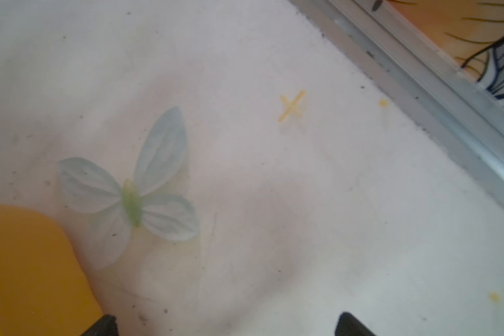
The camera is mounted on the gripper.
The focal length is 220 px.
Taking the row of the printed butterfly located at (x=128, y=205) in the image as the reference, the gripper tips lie below it.
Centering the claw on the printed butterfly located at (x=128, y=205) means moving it 0.071 m left and 0.012 m up.
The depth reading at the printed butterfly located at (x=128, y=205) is 0.160 m.
